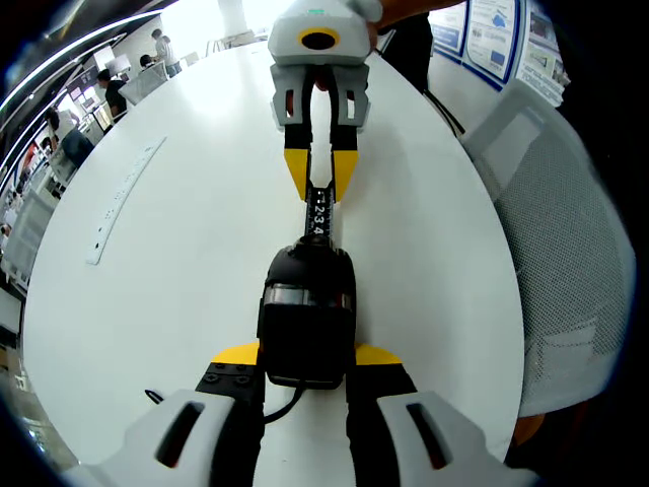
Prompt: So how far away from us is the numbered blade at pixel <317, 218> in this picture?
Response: 18.0 cm

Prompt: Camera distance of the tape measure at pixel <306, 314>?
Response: 8.7 cm

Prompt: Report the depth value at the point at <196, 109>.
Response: 38.6 cm

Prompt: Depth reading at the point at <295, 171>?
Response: 17.2 cm

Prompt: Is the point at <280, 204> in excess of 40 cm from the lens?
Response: no

